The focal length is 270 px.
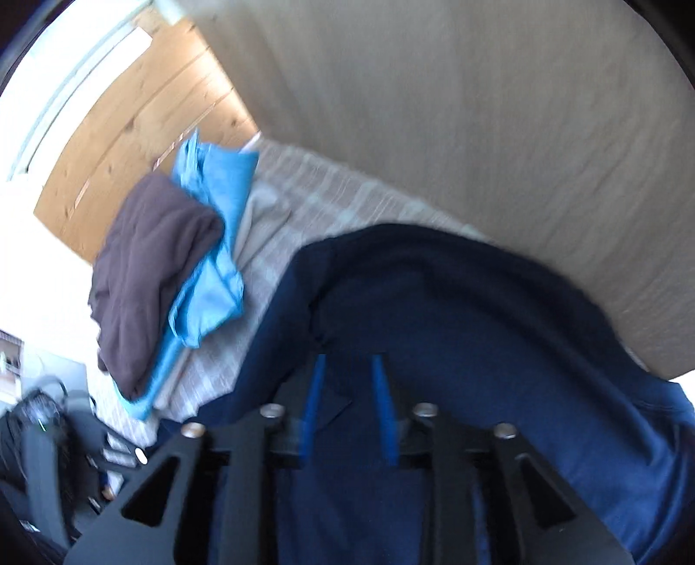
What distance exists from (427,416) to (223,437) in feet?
0.210

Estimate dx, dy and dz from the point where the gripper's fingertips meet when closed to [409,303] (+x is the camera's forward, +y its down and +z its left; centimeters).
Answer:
(4.9, -2.8, -4.1)

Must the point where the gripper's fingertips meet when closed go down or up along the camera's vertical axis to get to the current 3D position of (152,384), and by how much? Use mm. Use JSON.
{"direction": "down", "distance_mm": 51}

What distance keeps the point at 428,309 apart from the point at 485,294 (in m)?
0.040

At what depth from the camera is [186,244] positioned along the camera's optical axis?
182 mm

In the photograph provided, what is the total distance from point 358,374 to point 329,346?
0.096 ft

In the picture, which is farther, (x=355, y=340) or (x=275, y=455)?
(x=355, y=340)

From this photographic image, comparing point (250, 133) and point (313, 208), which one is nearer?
point (313, 208)

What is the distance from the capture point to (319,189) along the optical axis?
24.9 cm

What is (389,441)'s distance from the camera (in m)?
0.070

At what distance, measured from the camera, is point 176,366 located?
0.201 m

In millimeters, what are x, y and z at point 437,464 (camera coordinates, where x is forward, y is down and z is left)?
(55, 44, -23)

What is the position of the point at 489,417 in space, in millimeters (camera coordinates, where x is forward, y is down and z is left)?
(131, 76, -85)

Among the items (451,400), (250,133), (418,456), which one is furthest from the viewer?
(250,133)

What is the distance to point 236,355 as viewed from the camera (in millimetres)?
211

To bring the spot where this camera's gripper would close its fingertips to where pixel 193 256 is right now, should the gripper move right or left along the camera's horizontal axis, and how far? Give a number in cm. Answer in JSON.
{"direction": "left", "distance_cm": 12.4}

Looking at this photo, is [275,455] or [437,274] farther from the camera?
[437,274]

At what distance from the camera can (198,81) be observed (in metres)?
0.246

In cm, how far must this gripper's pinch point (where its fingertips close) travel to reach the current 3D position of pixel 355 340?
5.4

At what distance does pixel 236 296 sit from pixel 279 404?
13.0 centimetres

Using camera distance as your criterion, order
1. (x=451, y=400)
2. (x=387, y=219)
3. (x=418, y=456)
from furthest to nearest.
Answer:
(x=387, y=219)
(x=451, y=400)
(x=418, y=456)

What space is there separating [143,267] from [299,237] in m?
0.142

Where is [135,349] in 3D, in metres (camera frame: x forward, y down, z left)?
(0.165, 0.048, 0.173)

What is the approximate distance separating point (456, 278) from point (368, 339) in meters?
0.072

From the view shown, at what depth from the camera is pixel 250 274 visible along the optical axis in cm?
23.7

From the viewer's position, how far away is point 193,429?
0.212ft

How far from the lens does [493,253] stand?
0.159 meters
